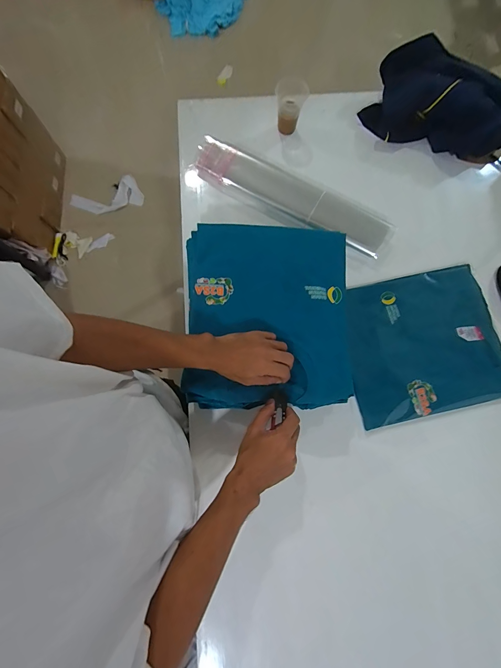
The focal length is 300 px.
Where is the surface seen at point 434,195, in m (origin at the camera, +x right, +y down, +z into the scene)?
(0.421, -0.319, 0.690)

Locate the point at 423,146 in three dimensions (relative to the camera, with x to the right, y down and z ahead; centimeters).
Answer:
(40.9, -44.3, 71.0)

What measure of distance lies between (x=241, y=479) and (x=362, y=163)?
0.73 m

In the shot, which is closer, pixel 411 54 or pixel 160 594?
pixel 160 594

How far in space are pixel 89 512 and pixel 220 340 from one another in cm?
28.4

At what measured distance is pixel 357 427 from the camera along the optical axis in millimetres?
579

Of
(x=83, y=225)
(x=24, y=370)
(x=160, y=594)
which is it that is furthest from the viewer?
(x=83, y=225)

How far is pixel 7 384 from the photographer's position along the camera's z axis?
0.24 meters

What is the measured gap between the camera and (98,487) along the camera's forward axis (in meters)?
0.29

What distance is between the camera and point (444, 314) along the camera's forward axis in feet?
2.06

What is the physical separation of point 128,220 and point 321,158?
4.220 feet

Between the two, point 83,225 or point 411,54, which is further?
point 83,225

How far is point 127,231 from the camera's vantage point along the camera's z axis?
65.39 inches

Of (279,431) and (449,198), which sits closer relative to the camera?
(279,431)

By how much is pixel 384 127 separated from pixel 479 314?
480 mm

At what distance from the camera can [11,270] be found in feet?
1.10

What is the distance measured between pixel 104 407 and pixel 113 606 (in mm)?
178

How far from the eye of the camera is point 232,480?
0.44m

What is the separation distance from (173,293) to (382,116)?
119.0 centimetres

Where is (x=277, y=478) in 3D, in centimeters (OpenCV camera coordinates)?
(4.1, 22.0, 45.6)

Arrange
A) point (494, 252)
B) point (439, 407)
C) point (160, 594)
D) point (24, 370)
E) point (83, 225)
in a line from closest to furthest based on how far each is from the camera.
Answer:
point (24, 370)
point (160, 594)
point (439, 407)
point (494, 252)
point (83, 225)

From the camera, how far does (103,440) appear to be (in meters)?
0.31

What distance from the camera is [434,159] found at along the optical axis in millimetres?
708
